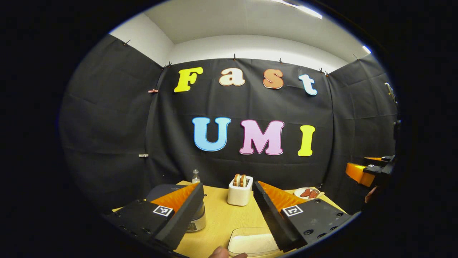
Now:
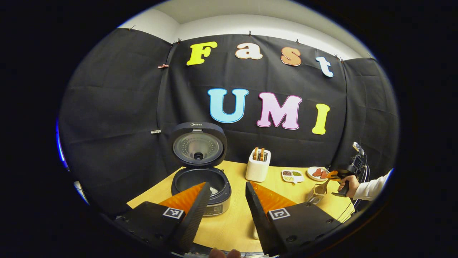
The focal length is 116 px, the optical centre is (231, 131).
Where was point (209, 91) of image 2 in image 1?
[194, 120]
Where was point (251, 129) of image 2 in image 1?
[234, 157]
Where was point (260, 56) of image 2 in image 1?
[243, 81]
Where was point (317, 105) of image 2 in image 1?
[302, 127]
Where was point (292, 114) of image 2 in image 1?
[275, 140]
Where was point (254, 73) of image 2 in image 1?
[236, 100]
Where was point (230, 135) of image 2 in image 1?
[214, 163]
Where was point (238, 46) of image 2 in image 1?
[222, 72]
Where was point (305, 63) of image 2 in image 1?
[287, 85]
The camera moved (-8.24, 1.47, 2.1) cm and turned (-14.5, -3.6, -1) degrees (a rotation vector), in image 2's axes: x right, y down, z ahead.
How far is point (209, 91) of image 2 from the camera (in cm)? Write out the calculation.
Same point in image 1: (194, 120)
Lens distortion: too large to triangulate
Depth ≈ 92.9 cm
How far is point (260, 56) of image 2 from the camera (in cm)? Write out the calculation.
Same point in image 1: (243, 81)
Lens distortion: too large to triangulate
Depth ≈ 78.4 cm
